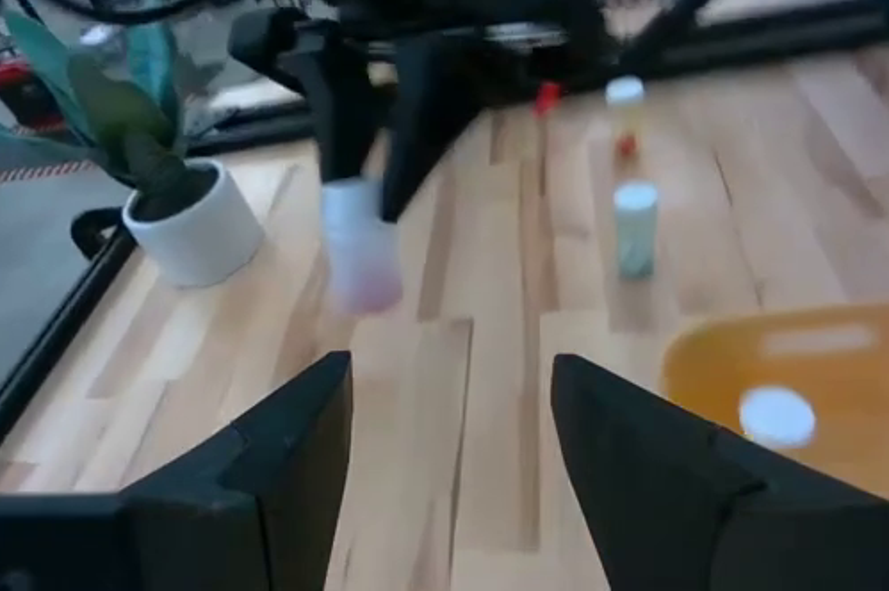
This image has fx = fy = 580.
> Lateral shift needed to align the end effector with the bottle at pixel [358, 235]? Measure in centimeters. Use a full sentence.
The TCP must translate sideways to align with the bottle at pixel [358, 235], by 3.0 cm left.
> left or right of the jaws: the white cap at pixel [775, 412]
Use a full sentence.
The side of the gripper that the white cap at pixel [775, 412] is on is the right.
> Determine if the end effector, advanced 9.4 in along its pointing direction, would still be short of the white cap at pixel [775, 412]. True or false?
false
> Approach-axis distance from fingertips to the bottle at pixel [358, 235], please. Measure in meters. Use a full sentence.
Counting only the direction the gripper points, the bottle at pixel [358, 235] is ahead of the jaw tips by 0.153 m.
